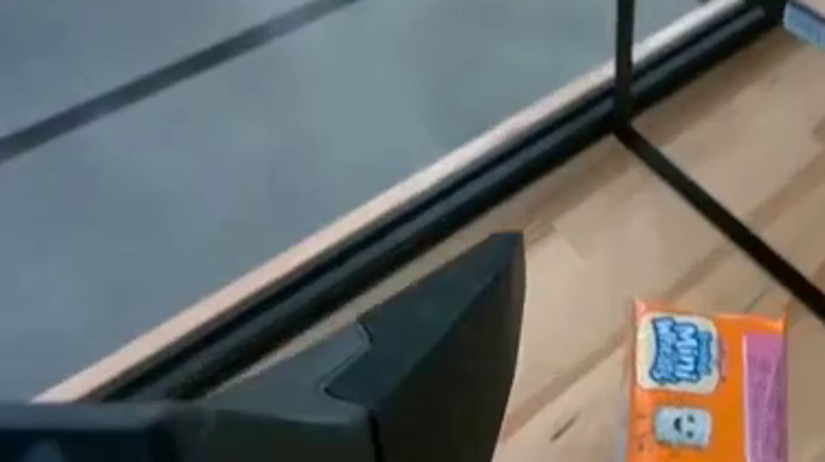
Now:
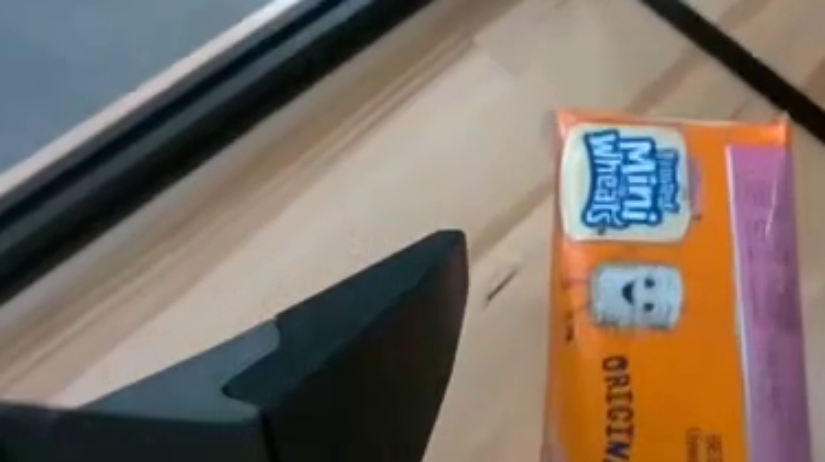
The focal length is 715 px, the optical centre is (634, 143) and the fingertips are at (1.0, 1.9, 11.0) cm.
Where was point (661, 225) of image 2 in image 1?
[699, 382]
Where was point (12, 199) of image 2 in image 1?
[204, 331]
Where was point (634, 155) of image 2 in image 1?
[683, 334]
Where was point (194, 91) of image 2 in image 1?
[348, 251]
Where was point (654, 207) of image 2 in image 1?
[695, 370]
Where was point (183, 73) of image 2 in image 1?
[341, 237]
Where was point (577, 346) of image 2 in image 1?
[645, 455]
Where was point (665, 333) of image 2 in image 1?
[700, 451]
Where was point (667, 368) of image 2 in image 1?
out of view
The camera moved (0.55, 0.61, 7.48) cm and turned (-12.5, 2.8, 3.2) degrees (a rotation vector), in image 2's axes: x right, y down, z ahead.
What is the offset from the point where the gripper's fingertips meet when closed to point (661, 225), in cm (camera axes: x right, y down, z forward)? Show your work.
Same point in image 1: (699, 382)
Lens distortion: small
Corrected for the turn = (699, 382) rotated by (12.5, -2.8, -3.2) degrees = (670, 215)
Disparity in y = 215 − 225 = -10 px
Pixels from centre = 215 − 143 = 72 px
Depth = (focal length × move down − pixels from centre × move ahead) ÷ disparity = (715 × 0.61 − 72 × 7.48) ÷ (-10) = (436.15 − 538.56) ÷ (-10) = -102.41 ÷ (-10) = 10.2 cm
Right of the camera = (x − centre x) × depth ÷ focal length = (661 − 634) × 10.2 ÷ 715 = 0.4 cm
Down from the camera = (y − centre y) × depth ÷ focal length = (225 − 143) × 10.2 ÷ 715 = 1.2 cm
From the fingertips = (right, down, depth) − fingertips = (0.4, 1.2, 10.2) − (1.0, 1.9, 11.0) = (-0.6, -0.7, -0.8) cm
If I closed now, would that point be between the fingertips? yes
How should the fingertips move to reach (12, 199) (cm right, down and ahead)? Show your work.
Same point in image 1: (204, 331)
Lens distortion: small
Corrected for the turn = (204, 331) rotated by (12.5, -2.8, -3.2) degrees = (179, 198)
Disparity in x = 179 − 12 = 167 px
Pixels from centre = 179 − 634 = -455 px
Depth = (focal length × move right − pixels from centre × move ahead) ÷ disparity = (715 × 0.55 − (-455) × 7.48) ÷ 167 = (393.25 − (-3403.4)) ÷ 167 = 3796.65 ÷ 167 = 22.7 cm
Right of the camera ≈ -20.1 cm
Down from the camera ≈ 1.8 cm
From the fingertips = (right, down, depth) − fingertips = (-20.1, 1.8, 22.7) − (1.0, 1.9, 11.0) = (-21.1, -0.1, 11.7) cm
If I closed now, would that point be between the fingertips? no
